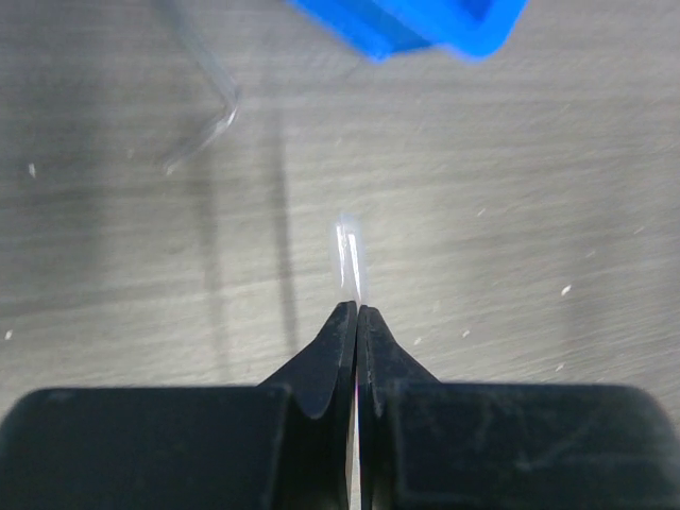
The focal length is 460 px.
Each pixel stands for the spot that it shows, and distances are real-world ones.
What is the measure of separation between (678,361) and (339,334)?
39.6 centimetres

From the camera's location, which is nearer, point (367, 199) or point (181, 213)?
point (181, 213)

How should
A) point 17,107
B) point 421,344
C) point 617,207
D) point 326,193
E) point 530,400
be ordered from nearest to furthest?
point 530,400 → point 17,107 → point 326,193 → point 421,344 → point 617,207

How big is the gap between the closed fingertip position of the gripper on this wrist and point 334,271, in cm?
9.7

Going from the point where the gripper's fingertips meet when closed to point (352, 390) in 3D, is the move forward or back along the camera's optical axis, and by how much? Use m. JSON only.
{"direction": "back", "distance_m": 0.065}

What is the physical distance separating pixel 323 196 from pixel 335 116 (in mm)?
39

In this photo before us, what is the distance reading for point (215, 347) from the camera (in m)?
0.236

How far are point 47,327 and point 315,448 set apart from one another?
0.204 metres

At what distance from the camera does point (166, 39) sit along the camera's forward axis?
19.0 cm

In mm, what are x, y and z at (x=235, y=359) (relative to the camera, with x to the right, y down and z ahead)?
(-54, 55, 242)

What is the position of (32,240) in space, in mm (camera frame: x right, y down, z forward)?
(-128, -6, 196)

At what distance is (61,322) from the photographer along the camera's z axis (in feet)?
0.687

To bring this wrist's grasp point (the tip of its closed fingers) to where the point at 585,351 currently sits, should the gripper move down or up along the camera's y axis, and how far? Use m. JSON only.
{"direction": "down", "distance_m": 0.053}

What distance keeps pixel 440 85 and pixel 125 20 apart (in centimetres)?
14.5

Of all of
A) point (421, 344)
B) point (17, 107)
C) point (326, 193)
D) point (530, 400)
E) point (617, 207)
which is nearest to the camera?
point (530, 400)

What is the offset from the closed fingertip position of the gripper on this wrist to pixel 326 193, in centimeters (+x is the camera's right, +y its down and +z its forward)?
(-1.1, -4.9, 8.2)

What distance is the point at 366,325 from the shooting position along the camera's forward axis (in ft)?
0.392

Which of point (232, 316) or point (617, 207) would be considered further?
point (617, 207)

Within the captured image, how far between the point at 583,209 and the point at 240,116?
221mm

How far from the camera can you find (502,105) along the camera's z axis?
0.248 meters

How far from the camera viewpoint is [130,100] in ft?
0.632

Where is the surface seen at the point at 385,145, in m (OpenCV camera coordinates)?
(0.023, -0.056, 0.233)

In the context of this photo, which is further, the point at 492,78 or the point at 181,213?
the point at 492,78

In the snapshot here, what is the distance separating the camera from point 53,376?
0.215m

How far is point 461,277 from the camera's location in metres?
0.274

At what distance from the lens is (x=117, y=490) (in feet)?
0.099
